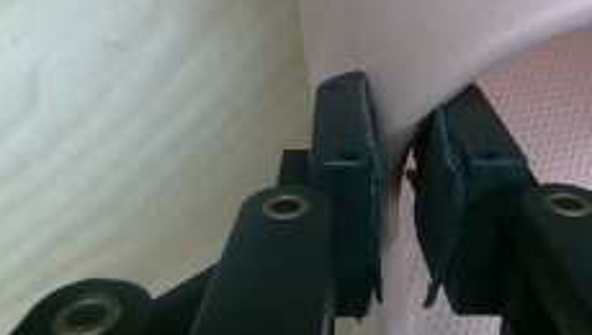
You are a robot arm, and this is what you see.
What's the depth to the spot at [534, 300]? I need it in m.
0.072 m

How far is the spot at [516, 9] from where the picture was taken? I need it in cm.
8.4 cm

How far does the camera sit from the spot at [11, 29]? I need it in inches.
8.1 in

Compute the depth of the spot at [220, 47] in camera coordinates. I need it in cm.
20.1 cm

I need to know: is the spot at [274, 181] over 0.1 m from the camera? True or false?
true

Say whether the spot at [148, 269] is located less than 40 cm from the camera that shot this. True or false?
true

